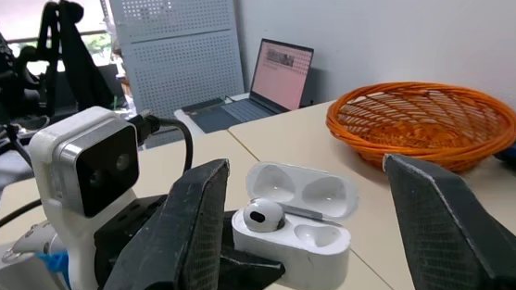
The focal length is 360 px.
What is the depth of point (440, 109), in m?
0.65
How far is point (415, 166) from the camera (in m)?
0.09
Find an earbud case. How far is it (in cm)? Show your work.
Pixel: (317, 198)
Endpoints: (281, 283), (305, 168)
Apparent size = sqrt((305 - 281)^2 + (283 - 168)^2) = 117 px
Actual size ≈ 5.7 cm
Depth = focal length * actual size / apparent size = 360 * 5.7 / 117 = 17.5 cm
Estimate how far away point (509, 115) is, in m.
0.53
